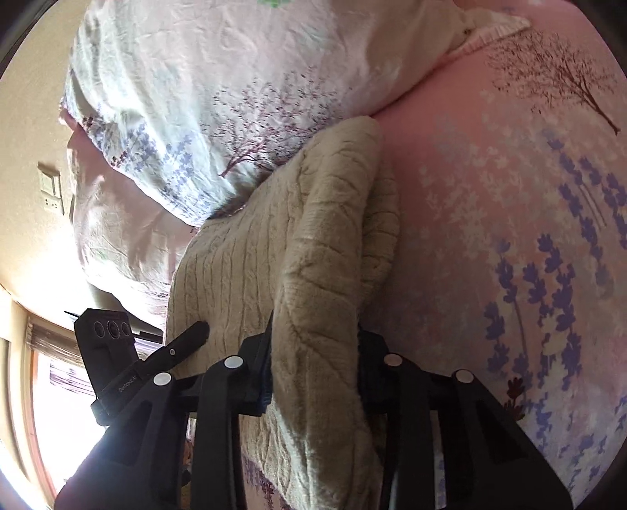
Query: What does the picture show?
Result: A black gripper is at a beige cable-knit cloth on a bed with a pink floral sheet and pillows, with a second black device and a bright window at the left.
Query: camera to the pink sheet seen at (510, 196) distance pls
Tell me briefly.
Result: 0.085 m, roughly.
Query: Next, the distance between the surface at (190, 265) and the pink sheet seen at (510, 196). Tell me briefly.
Result: 0.254 m or so.
Query: Depth order question: does the surface at (296, 288) come after the surface at (410, 91) going away from the camera? Yes or no?
Result: no
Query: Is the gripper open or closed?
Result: The gripper's jaws are apart, with the beige knit cloth between them.
Query: Is the surface at (162, 212) more in the foreground than the surface at (480, 184)? Yes or no?
Result: no
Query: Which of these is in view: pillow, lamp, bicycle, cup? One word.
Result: Pillow
